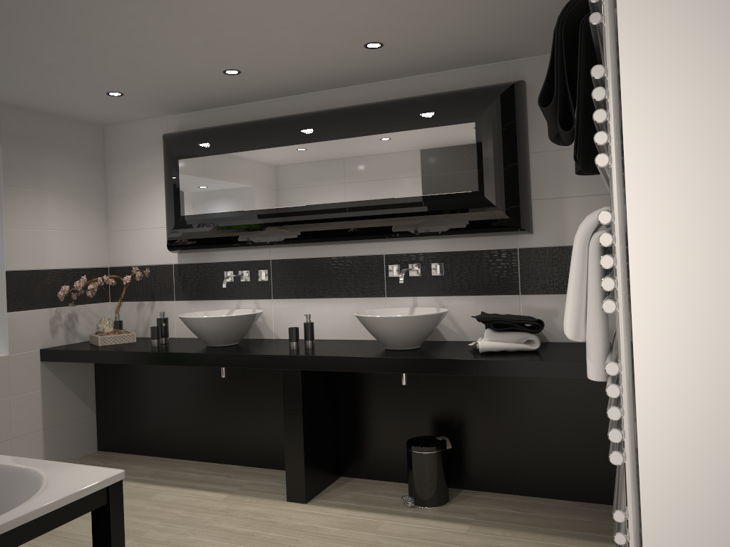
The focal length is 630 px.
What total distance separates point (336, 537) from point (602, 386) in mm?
1601

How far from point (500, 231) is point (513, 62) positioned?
3.34ft

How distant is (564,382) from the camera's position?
11.4 ft

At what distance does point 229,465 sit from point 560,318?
2432 millimetres

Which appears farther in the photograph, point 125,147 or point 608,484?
point 125,147

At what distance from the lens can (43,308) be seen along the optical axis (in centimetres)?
446

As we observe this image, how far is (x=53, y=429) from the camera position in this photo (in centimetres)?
449

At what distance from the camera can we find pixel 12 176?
4.28 m

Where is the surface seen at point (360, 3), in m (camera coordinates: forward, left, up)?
(2.84, 0.02, 1.12)

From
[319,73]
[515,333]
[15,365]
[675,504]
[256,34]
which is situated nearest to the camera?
[675,504]

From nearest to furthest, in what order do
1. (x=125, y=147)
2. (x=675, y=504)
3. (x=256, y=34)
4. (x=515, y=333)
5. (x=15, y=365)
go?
(x=675, y=504)
(x=256, y=34)
(x=515, y=333)
(x=15, y=365)
(x=125, y=147)

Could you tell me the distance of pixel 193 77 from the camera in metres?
3.84

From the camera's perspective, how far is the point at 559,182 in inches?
144

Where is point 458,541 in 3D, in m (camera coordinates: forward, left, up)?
(3.04, -0.45, -1.39)

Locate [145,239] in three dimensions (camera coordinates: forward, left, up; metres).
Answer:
(4.88, 1.69, 0.10)

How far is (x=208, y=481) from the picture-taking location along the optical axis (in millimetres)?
4034

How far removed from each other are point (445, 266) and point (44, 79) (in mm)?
2658

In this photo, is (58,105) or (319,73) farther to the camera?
(58,105)

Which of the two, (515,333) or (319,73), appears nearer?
(515,333)

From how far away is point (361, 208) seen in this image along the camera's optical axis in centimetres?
389

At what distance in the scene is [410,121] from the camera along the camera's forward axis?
12.3 feet

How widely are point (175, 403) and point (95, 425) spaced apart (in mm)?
797

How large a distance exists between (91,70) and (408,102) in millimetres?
1847
